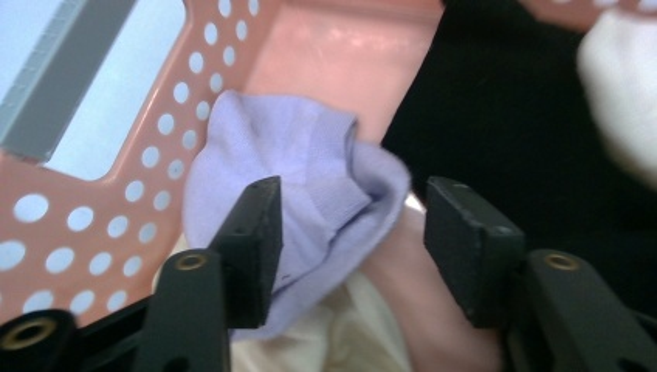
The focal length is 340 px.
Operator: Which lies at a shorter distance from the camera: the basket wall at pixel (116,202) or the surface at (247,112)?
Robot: basket wall at pixel (116,202)
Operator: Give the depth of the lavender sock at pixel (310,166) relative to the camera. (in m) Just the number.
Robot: 0.144
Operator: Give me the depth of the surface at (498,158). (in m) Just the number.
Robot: 0.134
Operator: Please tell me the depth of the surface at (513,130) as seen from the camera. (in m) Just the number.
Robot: 0.134
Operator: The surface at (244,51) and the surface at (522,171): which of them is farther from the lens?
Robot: surface at (244,51)
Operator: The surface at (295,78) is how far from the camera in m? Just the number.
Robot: 0.170
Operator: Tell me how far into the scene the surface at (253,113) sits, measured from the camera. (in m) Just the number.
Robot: 0.161
